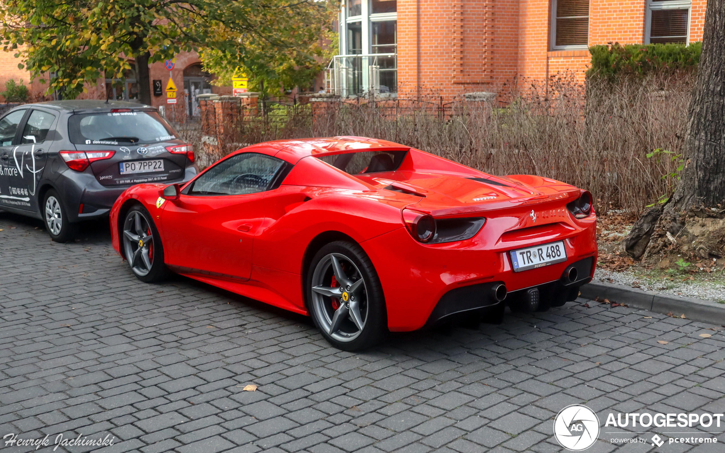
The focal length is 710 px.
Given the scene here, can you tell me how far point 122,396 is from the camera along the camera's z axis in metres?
4.18

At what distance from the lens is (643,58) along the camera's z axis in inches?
597

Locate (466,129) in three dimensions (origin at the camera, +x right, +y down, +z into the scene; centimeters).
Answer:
(154, -143, 1052)

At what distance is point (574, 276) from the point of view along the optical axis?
4945mm

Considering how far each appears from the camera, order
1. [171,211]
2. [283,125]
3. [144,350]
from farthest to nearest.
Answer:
1. [283,125]
2. [171,211]
3. [144,350]

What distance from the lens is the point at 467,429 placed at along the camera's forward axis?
365 centimetres

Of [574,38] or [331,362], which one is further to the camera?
[574,38]

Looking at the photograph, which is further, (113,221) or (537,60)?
(537,60)

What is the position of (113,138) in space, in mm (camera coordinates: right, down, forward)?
(-3145, -1111, 8969)

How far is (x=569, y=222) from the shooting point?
5012mm

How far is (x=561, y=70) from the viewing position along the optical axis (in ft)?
64.4

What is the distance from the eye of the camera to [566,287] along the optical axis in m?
4.98

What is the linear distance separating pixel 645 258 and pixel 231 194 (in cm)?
386

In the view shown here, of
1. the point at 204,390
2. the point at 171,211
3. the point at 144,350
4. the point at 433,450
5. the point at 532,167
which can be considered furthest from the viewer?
the point at 532,167

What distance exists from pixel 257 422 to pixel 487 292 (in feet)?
5.47

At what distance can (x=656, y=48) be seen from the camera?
50.1ft

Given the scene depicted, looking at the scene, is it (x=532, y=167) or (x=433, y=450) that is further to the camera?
(x=532, y=167)

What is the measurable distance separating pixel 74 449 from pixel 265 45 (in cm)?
1230

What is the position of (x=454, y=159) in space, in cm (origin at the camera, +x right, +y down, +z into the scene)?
(131, -96, 1017)

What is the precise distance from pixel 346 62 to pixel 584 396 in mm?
20691

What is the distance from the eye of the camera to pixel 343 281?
4820 mm

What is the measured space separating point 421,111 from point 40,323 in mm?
7565

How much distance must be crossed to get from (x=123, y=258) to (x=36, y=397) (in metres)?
3.27
